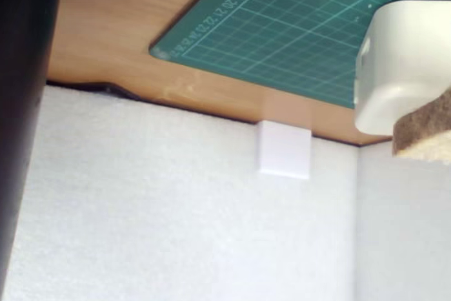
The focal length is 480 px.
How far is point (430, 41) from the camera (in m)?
0.30
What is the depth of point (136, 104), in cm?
55.4
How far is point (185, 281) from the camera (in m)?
0.55
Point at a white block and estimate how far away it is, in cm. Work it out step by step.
Location: (283, 138)
Edges: (282, 176), (284, 125)
Apparent span = √((284 − 282)² + (176 − 125)²) = 51 px
Physical span ≈ 6.9 cm
Distance = focal length × physical span / apparent span = 480 × 6.9 / 51 = 64.9 cm
